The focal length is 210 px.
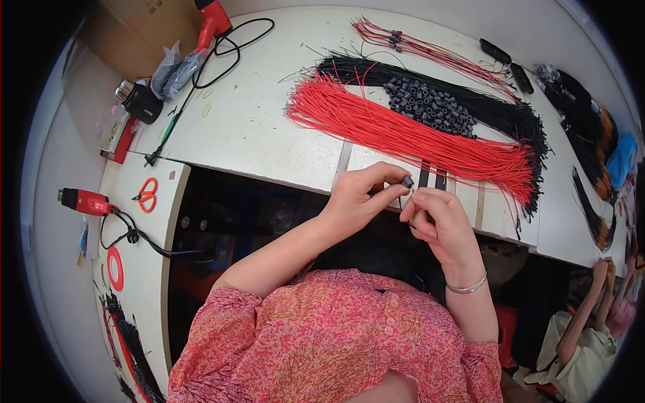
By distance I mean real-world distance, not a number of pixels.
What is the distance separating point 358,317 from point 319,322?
4.8 centimetres

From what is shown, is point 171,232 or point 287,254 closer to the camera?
point 287,254

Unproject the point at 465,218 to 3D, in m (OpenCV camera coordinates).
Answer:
(0.160, 0.012, 0.222)

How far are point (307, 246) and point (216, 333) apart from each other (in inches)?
6.64

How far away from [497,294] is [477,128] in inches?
36.30

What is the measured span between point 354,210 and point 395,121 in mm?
175

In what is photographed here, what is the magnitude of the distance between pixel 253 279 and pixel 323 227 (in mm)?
134

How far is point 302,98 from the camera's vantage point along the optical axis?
1.067 feet

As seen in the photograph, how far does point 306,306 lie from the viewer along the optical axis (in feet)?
0.746

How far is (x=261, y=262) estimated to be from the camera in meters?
0.285

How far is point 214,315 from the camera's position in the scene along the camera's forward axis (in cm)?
20.5

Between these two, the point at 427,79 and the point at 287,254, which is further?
the point at 427,79

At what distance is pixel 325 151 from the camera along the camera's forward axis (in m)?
0.321

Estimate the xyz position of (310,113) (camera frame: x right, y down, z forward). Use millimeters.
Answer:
(-47, -163, 325)

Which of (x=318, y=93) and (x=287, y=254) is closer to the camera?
(x=287, y=254)

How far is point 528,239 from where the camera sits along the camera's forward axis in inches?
10.75

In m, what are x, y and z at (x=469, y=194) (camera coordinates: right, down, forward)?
(0.224, -0.024, 0.298)

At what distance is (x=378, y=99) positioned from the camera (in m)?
0.334

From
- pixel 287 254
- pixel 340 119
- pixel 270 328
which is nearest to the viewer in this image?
pixel 270 328

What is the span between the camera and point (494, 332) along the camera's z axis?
22.9 centimetres

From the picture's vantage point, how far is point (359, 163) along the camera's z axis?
0.314 meters

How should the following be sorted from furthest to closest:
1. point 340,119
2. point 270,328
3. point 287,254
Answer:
point 340,119 → point 287,254 → point 270,328

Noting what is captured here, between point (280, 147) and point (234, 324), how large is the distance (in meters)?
0.279
